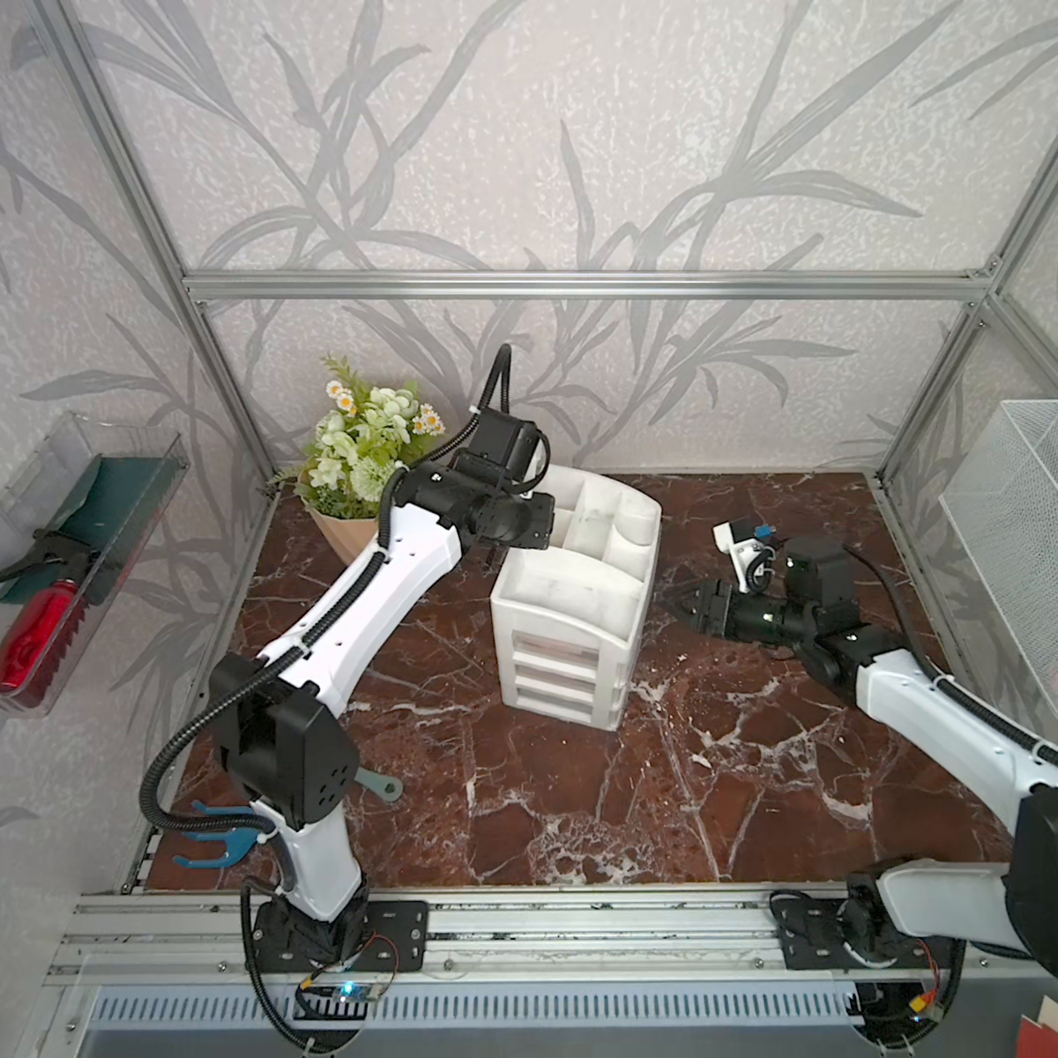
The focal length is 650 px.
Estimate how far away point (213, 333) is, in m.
1.020
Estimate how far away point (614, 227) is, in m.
0.920
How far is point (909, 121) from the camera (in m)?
0.821
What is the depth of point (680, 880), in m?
0.791
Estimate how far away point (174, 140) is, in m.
0.823
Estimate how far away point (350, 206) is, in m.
0.894
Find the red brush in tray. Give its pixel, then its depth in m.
(26, 666), 0.566 m
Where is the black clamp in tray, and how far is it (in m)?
(75, 556), 0.666 m
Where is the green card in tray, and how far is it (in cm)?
(120, 496), 77.5 cm
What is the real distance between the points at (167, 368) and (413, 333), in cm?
36.5
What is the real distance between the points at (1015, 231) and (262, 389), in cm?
117.5
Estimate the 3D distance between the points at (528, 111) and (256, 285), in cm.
45.8
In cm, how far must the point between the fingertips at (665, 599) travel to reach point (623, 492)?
15.5
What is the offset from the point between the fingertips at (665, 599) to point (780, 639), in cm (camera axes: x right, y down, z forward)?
11.0, 3.3, -10.5
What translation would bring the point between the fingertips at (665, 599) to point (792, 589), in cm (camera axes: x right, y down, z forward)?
11.0, -2.6, -13.7
